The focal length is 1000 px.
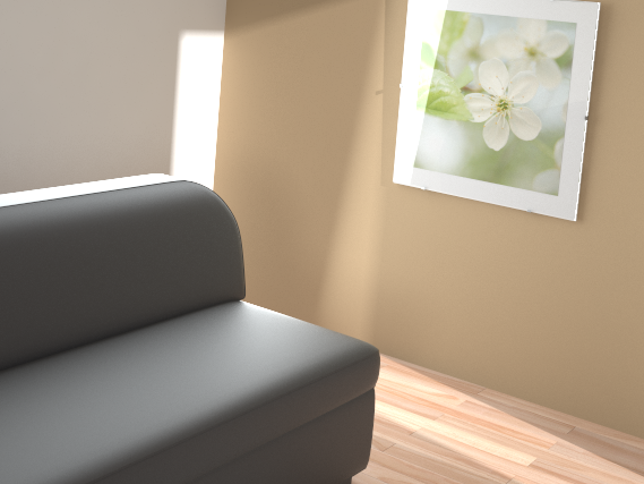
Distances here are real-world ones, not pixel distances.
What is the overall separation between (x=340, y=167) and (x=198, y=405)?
195 centimetres

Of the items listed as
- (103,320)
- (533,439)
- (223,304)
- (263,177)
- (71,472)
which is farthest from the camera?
(263,177)

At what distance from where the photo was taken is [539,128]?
3.72 meters

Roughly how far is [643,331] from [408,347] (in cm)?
103

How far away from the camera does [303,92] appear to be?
14.4 ft

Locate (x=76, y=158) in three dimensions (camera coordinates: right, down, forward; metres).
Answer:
(-0.99, -0.34, 4.09)

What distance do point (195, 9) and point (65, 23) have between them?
0.72m

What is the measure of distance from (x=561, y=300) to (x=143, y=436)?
196 cm

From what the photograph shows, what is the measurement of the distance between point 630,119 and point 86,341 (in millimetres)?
2017

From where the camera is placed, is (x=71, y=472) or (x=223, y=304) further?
(x=223, y=304)

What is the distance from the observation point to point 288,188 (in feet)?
14.8

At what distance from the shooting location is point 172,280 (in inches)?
124

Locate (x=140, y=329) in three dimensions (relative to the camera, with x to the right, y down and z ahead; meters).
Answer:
(-0.53, 0.25, 3.03)

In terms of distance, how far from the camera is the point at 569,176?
12.1ft

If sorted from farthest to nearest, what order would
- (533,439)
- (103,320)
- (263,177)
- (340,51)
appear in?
(263,177) → (340,51) → (533,439) → (103,320)

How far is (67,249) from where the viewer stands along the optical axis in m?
2.89

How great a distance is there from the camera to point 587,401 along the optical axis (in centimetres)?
382

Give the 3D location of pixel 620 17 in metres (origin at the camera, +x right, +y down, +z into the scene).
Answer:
(1.08, -0.80, 3.49)

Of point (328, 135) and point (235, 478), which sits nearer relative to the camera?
point (235, 478)

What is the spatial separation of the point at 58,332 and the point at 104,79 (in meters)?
1.60

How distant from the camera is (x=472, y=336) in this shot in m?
4.07

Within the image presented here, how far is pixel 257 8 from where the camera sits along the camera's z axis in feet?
14.7

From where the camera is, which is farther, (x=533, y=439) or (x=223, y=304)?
(x=533, y=439)
